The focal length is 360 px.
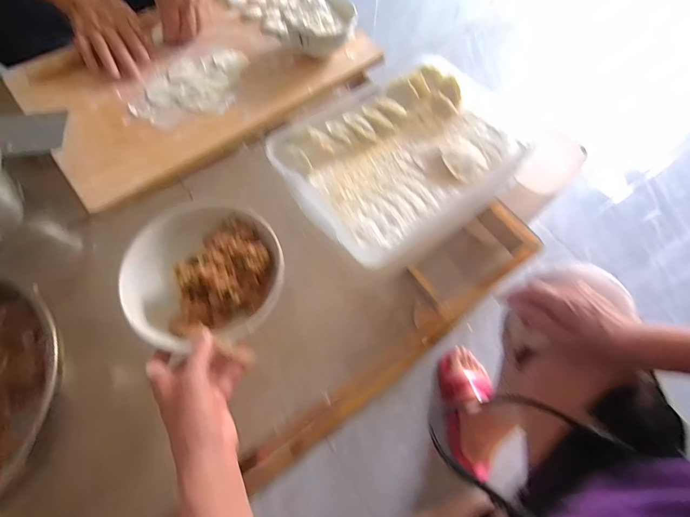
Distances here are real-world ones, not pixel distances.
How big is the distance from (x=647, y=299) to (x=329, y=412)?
0.971 metres

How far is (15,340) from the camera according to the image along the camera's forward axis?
397 millimetres

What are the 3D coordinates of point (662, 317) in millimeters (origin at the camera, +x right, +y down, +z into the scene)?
(905, 167, 1036)

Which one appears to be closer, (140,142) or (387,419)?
(140,142)

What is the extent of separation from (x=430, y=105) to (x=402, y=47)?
1.159 meters

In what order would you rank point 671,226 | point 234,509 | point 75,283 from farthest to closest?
1. point 671,226
2. point 75,283
3. point 234,509

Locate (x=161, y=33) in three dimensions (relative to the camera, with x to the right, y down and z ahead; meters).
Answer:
(-0.333, -0.409, 0.661)

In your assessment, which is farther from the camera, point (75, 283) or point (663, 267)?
point (663, 267)

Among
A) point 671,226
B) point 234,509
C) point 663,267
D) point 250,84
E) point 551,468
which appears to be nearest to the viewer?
point 234,509

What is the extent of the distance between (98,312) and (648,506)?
616 millimetres

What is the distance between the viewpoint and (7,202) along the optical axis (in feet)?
1.605

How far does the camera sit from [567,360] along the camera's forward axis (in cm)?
43.8

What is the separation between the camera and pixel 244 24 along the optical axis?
70.5cm

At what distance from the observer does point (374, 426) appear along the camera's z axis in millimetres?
800

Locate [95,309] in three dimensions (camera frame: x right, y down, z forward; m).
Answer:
(-0.354, 0.072, 0.516)

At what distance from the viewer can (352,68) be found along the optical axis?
658 millimetres

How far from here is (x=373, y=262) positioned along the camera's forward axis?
0.417 m

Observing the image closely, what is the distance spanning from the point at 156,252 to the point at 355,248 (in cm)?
24.8

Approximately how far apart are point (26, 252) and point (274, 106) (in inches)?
17.11

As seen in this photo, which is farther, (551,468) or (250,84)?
(250,84)

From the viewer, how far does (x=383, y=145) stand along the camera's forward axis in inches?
20.00

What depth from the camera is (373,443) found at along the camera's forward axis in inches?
30.94

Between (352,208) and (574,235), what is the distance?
0.888 meters
